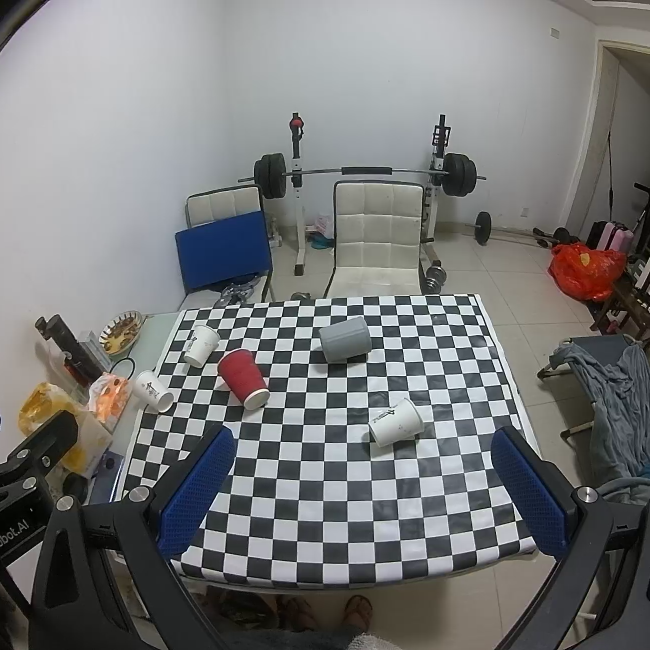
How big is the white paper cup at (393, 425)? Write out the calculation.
Physical size ≈ 9.5 cm
Edge pixels: (372, 437), (418, 412)
Size in the image = √((418 - 372)² + (437 - 412)²) = 52 px
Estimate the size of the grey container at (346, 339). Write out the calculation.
Physical size ≈ 10.7 cm
Edge pixels: (322, 348), (368, 332)
Size in the image = √((368 - 322)² + (348 - 332)²) = 49 px
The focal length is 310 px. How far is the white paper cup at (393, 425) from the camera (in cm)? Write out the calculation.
Depth = focal length × physical size / size in the image = 310 × 9.5 / 52 = 56.6 cm
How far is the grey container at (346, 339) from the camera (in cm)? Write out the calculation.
Depth = focal length × physical size / size in the image = 310 × 10.7 / 49 = 67.7 cm
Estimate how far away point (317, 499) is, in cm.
50.0
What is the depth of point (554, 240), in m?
2.48
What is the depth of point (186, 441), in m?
0.56
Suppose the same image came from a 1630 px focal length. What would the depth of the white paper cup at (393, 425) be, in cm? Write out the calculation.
Depth = focal length × physical size / size in the image = 1630 × 9.5 / 52 = 297.8 cm
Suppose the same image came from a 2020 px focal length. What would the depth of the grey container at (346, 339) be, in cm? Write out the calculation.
Depth = focal length × physical size / size in the image = 2020 × 10.7 / 49 = 441.1 cm
